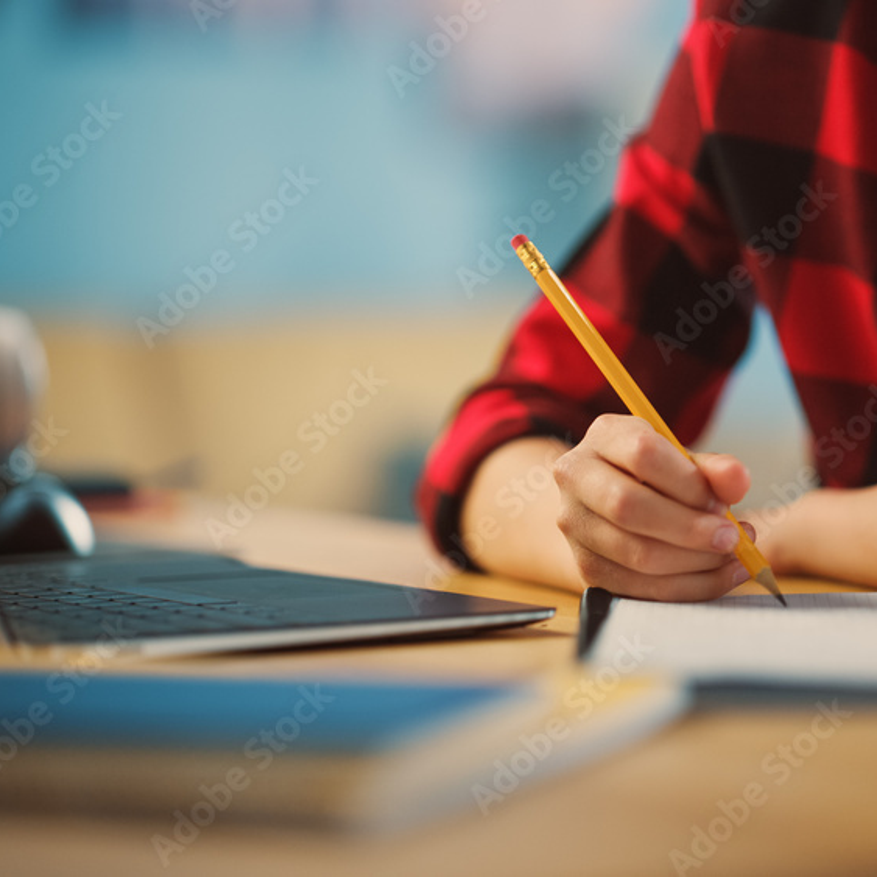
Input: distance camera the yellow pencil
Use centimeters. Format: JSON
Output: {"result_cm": 56.1}
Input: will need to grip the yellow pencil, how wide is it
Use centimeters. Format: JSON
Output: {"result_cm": 0.8}
